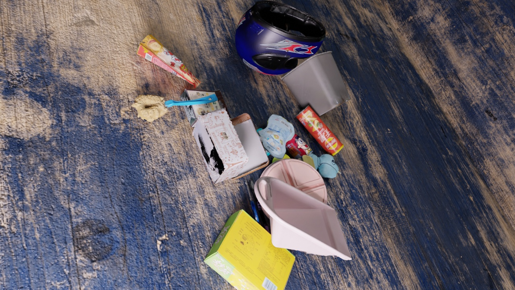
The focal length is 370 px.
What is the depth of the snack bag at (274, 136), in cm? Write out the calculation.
Opposite edges: (289, 122), (266, 150)
Real span across the view ~ 12.1 cm
Apparent span = sqrt((289 - 266)**2 + (150 - 122)**2) = 36 px
Distance from the camera = focal length * real span / apparent span = 370 * 12.1 / 36 = 124.4 cm
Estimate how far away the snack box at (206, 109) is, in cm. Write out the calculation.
Opposite edges: (184, 109), (221, 95)
Real span across the view ~ 12.5 cm
Apparent span = sqrt((221 - 184)**2 + (109 - 95)**2) = 40 px
Distance from the camera = focal length * real span / apparent span = 370 * 12.5 / 40 = 115.6 cm
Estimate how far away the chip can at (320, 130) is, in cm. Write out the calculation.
Opposite edges: (302, 110), (338, 152)
Real span across the view ~ 21.8 cm
Apparent span = sqrt((338 - 302)**2 + (152 - 110)**2) = 55 px
Distance from the camera = focal length * real span / apparent span = 370 * 21.8 / 55 = 146.7 cm
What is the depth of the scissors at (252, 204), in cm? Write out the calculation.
Opposite edges: (248, 180), (258, 223)
Real span across the view ~ 12.5 cm
Apparent span = sqrt((258 - 248)**2 + (223 - 180)**2) = 44 px
Distance from the camera = focal length * real span / apparent span = 370 * 12.5 / 44 = 105.1 cm
